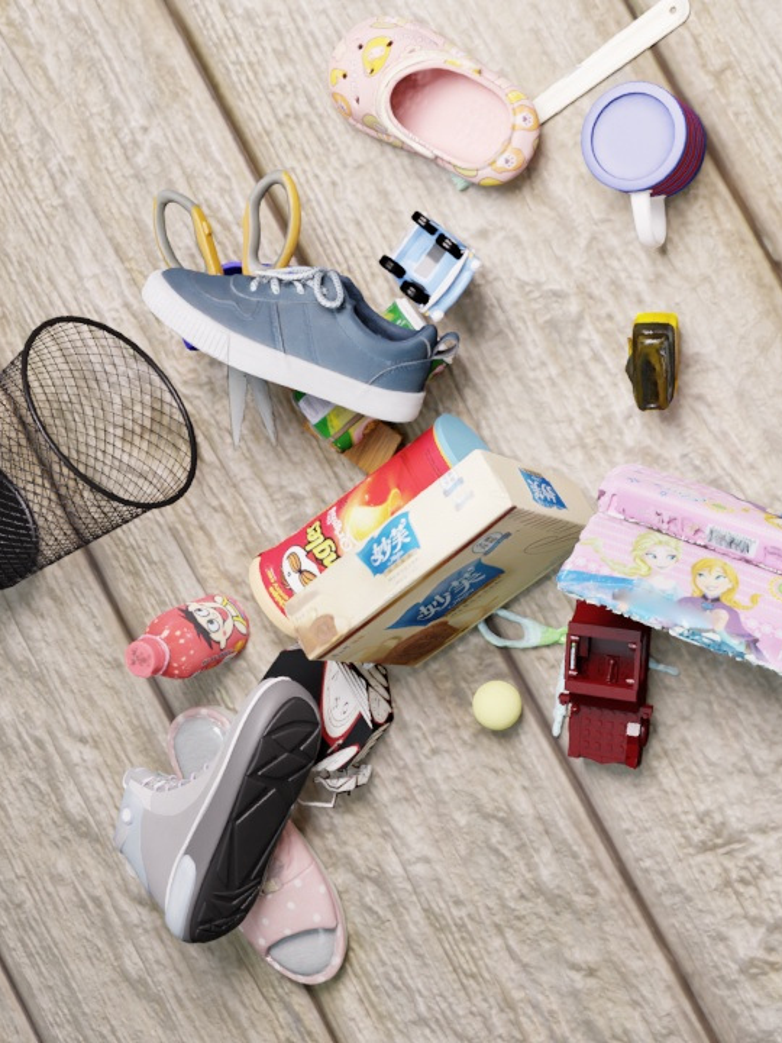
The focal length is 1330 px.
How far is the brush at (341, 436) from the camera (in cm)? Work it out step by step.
Opposite edges: (292, 398), (403, 440)
Physical size across the line of sight ≈ 10.0 cm
Size in pixels = √((403 - 292)² + (440 - 398)²) = 119 px
Distance from the camera = focal length × physical size / size in pixels = 1330 × 10.0 / 119 = 111.8 cm
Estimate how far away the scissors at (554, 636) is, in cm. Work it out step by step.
Opposite edges: (496, 610), (677, 675)
Physical size across the line of sight ≈ 15.5 cm
Size in pixels = √((677 - 496)² + (675 - 610)²) = 192 px
Distance from the camera = focal length × physical size / size in pixels = 1330 × 15.5 / 192 = 107.4 cm
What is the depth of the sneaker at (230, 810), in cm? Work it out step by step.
Opposite edges: (121, 854), (320, 718)
Physical size across the line of sight ≈ 20.6 cm
Size in pixels = √((320 - 121)² + (854 - 718)²) = 241 px
Distance from the camera = focal length × physical size / size in pixels = 1330 × 20.6 / 241 = 113.7 cm
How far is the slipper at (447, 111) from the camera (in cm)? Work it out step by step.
Opposite edges: (333, 49), (535, 150)
Physical size across the line of sight ≈ 17.2 cm
Size in pixels = √((535 - 333)² + (150 - 49)²) = 226 px
Distance from the camera = focal length × physical size / size in pixels = 1330 × 17.2 / 226 = 101.2 cm
